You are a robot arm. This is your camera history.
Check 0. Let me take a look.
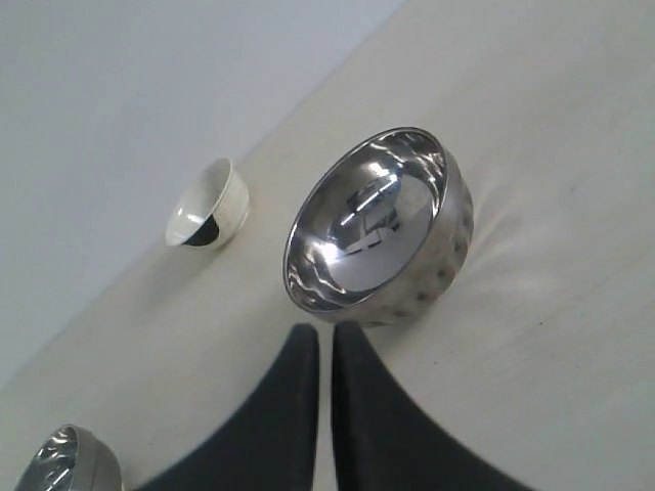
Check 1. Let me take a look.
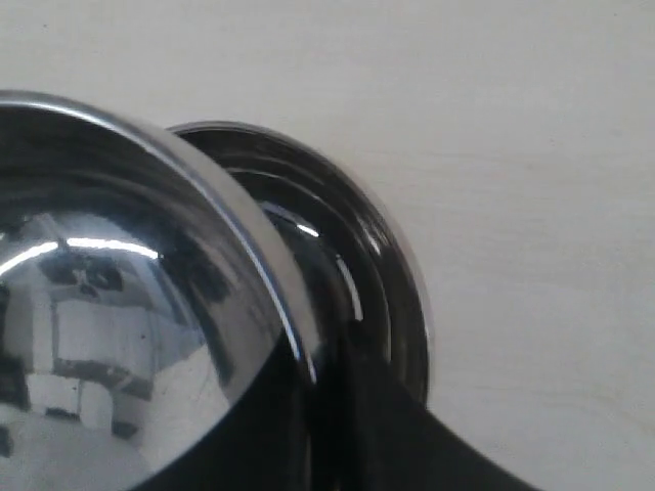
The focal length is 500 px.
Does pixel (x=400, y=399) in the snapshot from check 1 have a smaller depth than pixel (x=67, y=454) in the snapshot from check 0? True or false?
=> true
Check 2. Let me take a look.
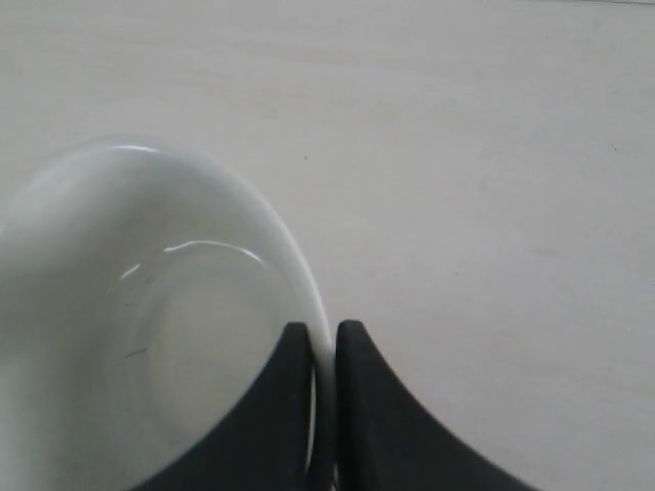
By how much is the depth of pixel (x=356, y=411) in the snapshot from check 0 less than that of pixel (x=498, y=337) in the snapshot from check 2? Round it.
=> 24 cm
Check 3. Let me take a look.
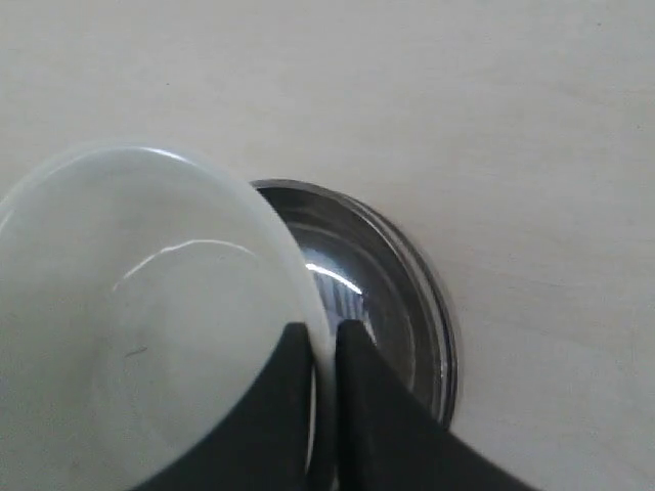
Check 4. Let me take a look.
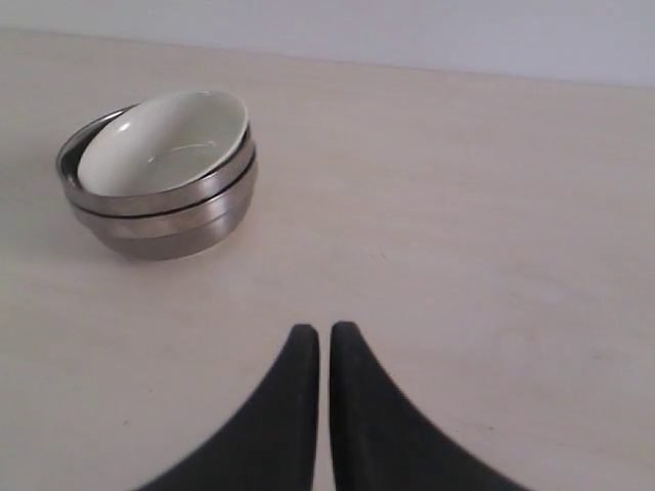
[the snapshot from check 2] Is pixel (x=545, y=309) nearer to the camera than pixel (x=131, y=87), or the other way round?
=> pixel (x=545, y=309)
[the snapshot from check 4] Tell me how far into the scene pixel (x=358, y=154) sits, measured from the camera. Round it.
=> around 50 cm
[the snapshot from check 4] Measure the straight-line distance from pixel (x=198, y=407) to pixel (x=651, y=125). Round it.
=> around 51 cm
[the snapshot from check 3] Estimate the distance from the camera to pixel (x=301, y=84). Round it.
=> around 30 cm
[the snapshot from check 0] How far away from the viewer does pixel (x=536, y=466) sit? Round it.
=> around 23 cm
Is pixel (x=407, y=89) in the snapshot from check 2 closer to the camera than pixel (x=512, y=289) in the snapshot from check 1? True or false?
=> false
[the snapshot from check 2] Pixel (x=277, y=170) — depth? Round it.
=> around 38 cm
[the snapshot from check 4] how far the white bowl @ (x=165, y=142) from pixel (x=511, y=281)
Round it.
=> around 29 cm
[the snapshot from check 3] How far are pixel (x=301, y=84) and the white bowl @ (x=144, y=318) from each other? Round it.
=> around 19 cm
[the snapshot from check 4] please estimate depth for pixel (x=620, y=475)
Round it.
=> around 25 cm
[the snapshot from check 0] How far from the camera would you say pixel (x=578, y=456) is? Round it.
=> around 22 cm
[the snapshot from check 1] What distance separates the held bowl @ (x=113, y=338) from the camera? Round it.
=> around 14 cm
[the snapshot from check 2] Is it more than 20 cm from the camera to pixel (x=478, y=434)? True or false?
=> true
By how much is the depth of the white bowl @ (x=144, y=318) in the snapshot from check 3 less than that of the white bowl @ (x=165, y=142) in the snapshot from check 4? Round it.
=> 27 cm
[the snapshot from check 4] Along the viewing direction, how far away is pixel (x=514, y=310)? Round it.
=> around 34 cm
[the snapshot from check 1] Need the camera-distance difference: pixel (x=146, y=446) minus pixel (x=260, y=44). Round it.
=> around -9 cm
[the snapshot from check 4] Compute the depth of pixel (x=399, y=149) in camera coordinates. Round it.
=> around 50 cm
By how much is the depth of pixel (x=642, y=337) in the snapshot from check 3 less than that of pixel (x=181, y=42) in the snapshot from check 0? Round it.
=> 41 cm
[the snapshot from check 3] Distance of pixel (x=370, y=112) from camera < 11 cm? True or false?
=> false
